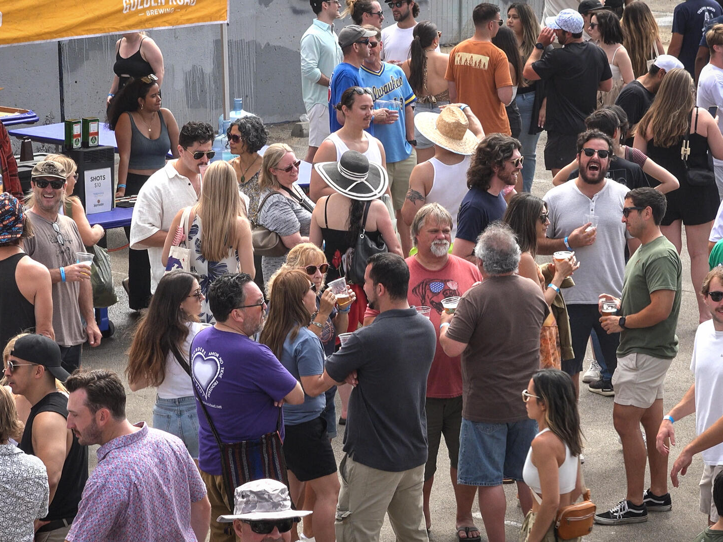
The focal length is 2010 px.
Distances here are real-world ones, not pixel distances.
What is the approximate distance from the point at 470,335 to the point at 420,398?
2.21 feet

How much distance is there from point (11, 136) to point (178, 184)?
9671 millimetres

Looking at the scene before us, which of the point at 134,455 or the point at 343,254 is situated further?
the point at 343,254

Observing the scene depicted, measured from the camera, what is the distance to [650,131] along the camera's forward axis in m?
16.1

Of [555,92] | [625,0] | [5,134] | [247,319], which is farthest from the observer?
[625,0]

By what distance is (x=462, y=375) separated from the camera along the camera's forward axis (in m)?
10.8

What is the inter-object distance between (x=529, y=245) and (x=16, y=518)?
453 cm

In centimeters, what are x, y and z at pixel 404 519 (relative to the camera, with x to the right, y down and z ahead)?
(22, 125, 1009)

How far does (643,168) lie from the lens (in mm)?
15004

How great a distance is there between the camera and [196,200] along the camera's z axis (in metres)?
14.2

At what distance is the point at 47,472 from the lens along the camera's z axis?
27.8 feet

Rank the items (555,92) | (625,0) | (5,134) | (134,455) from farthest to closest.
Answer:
(625,0)
(555,92)
(5,134)
(134,455)

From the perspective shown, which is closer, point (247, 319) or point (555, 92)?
point (247, 319)

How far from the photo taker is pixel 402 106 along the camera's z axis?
1817cm

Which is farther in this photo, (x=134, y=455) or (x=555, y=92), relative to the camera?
(x=555, y=92)

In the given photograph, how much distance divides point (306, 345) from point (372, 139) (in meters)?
5.89

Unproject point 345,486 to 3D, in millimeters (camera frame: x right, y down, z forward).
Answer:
(-78, 1069, 9954)

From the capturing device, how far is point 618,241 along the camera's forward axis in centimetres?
1305

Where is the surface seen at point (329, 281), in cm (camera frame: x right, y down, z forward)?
(-22, 7, 1364)

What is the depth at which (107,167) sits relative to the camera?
17240mm

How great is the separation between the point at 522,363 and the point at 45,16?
7356 mm

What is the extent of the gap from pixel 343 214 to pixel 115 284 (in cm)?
668

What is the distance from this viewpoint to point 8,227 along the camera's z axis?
11.0 metres
